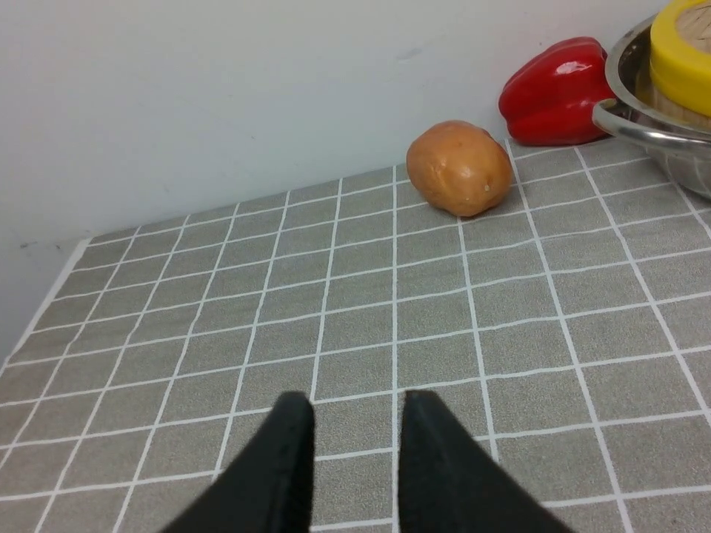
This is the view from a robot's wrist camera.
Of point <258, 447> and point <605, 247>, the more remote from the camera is point <605, 247>.
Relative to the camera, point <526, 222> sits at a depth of 46.7cm.
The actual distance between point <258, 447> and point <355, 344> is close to 31.5cm.
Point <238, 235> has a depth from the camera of 56.0cm.
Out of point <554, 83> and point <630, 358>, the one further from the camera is point <554, 83>.
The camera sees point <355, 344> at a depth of 40.7cm.
